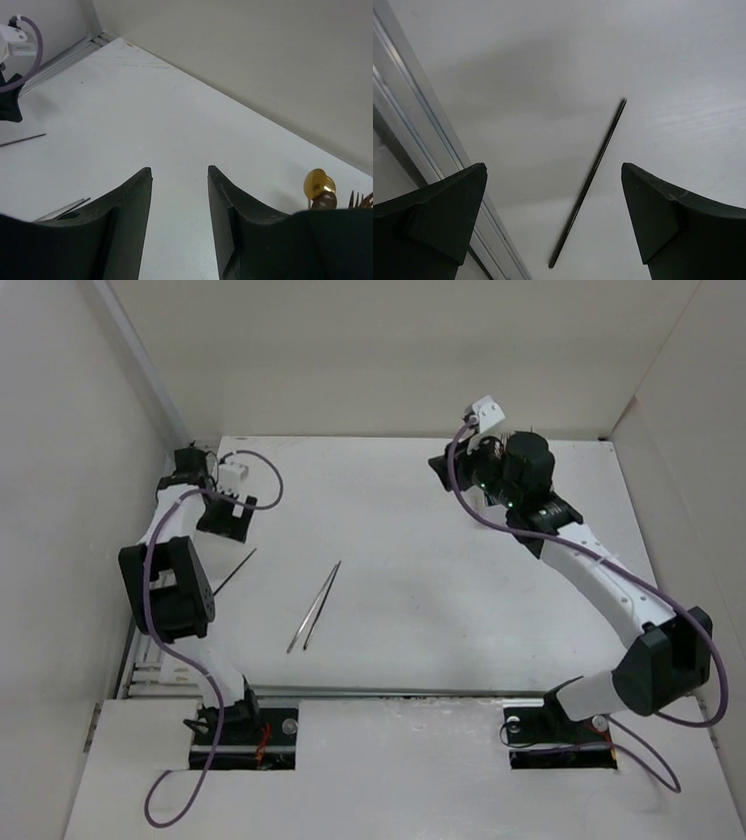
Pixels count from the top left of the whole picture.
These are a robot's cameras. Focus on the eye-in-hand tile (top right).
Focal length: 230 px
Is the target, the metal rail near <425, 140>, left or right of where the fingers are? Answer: Left, that's it.
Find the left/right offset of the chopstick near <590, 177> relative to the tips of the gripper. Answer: For the chopstick near <590, 177>: 0.035 metres right.
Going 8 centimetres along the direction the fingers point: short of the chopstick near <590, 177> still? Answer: No
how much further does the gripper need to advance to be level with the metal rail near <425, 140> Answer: Roughly 0.074 metres ahead of the tips.
